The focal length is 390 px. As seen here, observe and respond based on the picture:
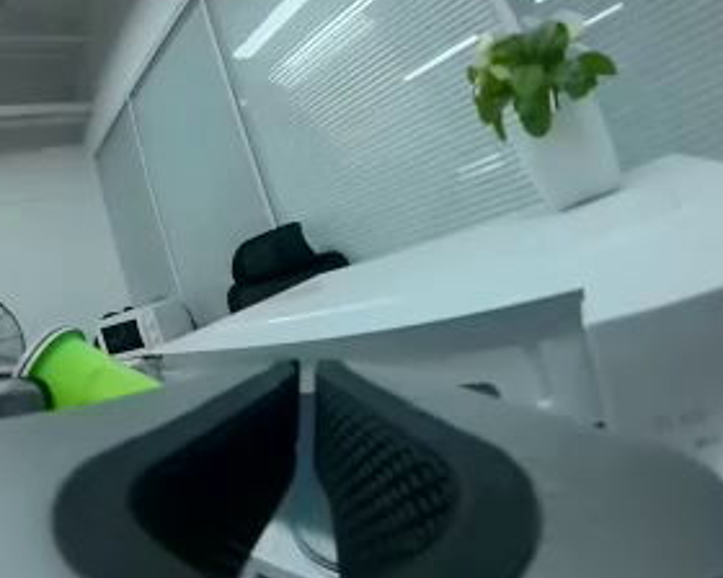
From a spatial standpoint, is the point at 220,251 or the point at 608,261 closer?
the point at 608,261

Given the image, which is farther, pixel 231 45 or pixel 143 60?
pixel 143 60

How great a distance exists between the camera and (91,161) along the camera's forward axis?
275.7cm

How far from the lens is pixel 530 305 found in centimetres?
14.1

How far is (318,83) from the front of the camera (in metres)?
1.15

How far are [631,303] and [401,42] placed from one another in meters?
1.08

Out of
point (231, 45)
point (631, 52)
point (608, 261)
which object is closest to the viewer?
point (608, 261)

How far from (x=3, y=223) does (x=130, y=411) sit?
140.32 inches

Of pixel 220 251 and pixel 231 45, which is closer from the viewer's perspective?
pixel 231 45

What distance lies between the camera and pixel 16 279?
7.822 feet

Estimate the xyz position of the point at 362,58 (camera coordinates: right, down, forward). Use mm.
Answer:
(18, -682, 1024)

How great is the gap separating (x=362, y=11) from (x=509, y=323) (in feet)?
3.82

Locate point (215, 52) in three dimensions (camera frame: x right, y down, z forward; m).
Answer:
(-0.632, -0.999, 1.389)

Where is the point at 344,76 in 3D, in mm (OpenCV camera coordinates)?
(-42, -656, 1085)

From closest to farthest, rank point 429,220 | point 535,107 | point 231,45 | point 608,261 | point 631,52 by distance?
point 608,261 → point 535,107 → point 631,52 → point 429,220 → point 231,45

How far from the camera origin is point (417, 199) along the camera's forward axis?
3.623ft

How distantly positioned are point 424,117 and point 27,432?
1083 millimetres

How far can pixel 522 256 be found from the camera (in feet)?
0.65

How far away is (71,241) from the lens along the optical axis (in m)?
2.65

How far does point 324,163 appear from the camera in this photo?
1.25 metres

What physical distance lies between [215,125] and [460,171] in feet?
3.76

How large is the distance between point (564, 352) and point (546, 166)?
0.16 metres

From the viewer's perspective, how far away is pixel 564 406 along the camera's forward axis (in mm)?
148
